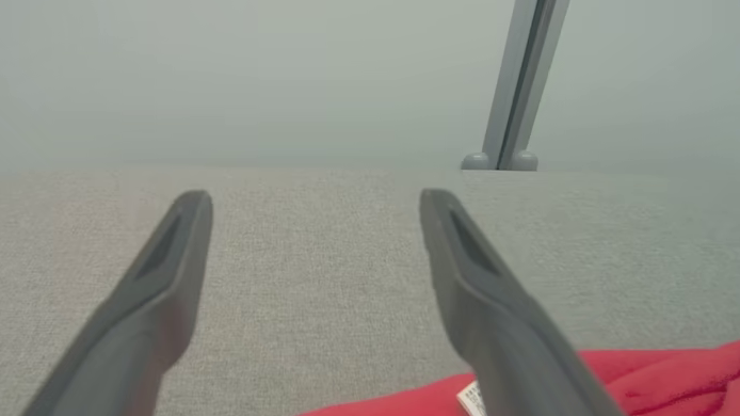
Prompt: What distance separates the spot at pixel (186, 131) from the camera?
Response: About 27.8 in

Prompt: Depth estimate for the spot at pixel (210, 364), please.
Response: About 10.4 in

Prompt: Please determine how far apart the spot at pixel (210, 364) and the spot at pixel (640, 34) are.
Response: About 27.1 in

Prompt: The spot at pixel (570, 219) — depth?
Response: About 16.0 in

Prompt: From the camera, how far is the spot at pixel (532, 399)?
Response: About 2.6 in

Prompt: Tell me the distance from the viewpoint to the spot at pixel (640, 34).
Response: About 27.5 in

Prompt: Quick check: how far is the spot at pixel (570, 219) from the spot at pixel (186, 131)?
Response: About 20.4 in

